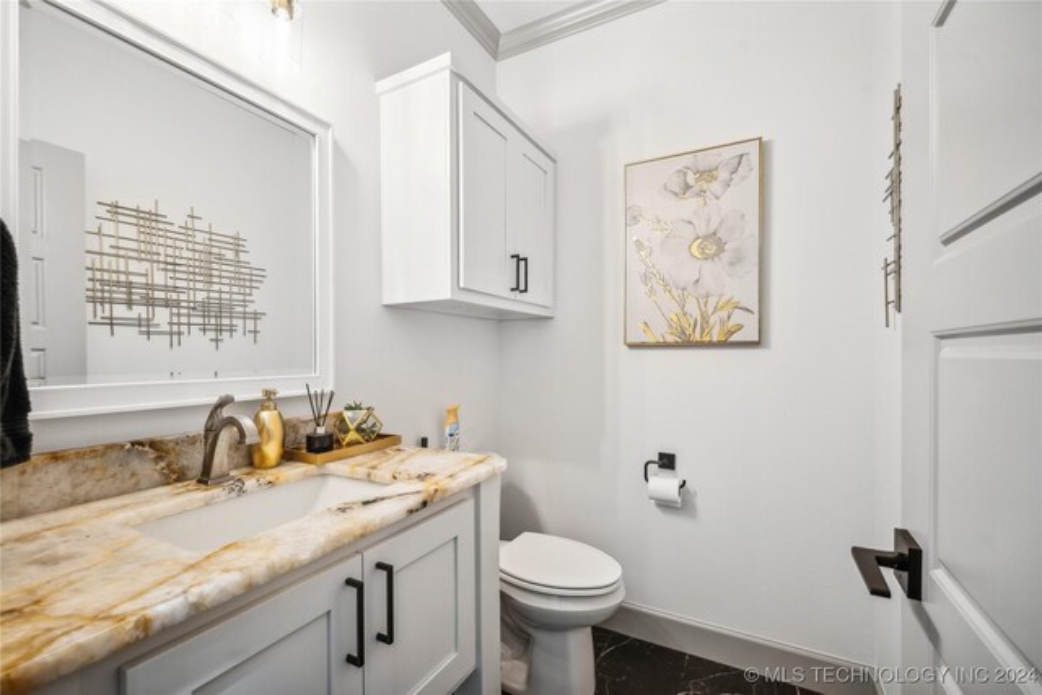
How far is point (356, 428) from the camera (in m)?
1.420
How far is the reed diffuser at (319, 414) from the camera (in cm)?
135.2
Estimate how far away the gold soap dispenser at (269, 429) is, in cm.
119.9
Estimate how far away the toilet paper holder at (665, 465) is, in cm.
189.9
